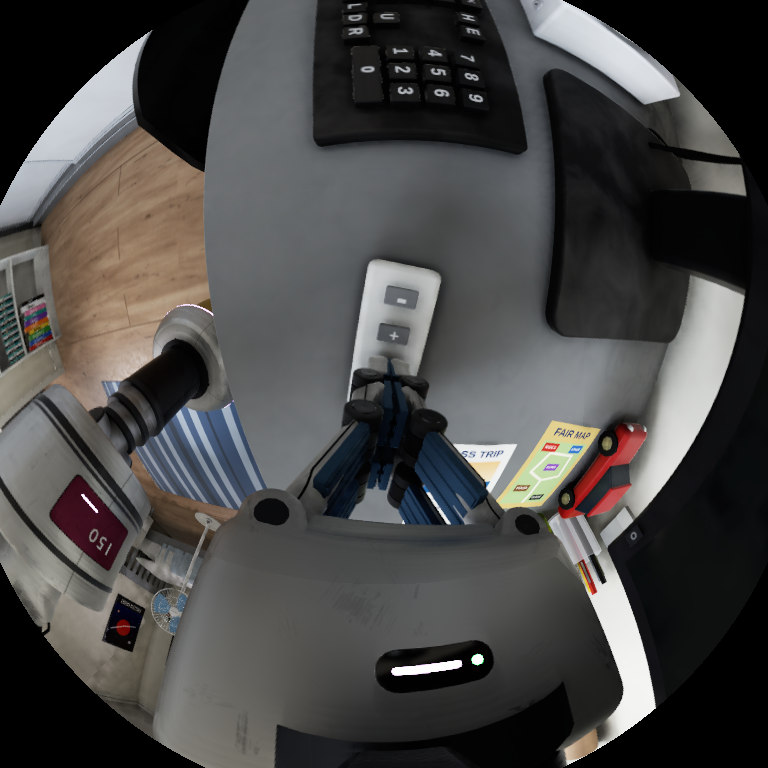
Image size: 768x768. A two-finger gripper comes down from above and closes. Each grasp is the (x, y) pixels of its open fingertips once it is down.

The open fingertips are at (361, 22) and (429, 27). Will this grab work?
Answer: No

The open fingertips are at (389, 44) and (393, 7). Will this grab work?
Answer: Yes

